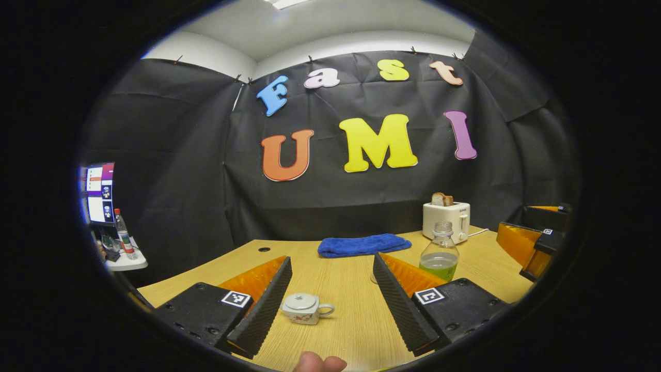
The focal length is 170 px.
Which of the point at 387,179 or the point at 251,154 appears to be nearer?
the point at 387,179

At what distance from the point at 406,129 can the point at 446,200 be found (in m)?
0.410

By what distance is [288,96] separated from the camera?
0.842 meters

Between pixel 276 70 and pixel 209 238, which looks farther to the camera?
pixel 276 70

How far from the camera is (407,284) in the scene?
3.45 inches

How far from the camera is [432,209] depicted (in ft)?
1.686

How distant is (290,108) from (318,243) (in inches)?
32.90

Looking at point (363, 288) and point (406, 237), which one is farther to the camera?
point (406, 237)

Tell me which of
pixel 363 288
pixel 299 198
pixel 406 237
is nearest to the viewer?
pixel 363 288

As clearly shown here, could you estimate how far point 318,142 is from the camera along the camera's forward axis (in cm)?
76.8

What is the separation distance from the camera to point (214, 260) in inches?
17.36

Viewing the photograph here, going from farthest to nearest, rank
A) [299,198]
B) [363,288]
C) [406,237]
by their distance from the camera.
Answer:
[299,198] > [406,237] > [363,288]

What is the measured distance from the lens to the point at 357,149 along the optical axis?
0.716 metres

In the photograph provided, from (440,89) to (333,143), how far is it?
0.726m

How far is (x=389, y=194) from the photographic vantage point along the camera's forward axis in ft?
2.196

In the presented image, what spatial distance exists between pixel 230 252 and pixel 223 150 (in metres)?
0.695

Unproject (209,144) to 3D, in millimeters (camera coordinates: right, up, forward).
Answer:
(-717, 302, 756)

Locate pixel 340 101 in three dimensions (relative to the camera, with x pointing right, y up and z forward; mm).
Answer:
(54, 531, 755)

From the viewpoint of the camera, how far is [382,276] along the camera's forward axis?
4.50 inches

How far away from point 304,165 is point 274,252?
18.22 inches

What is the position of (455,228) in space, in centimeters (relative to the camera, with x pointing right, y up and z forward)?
(39.6, -14.1, 40.0)

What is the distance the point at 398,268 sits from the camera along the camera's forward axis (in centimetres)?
11.4

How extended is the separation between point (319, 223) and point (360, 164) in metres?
0.354
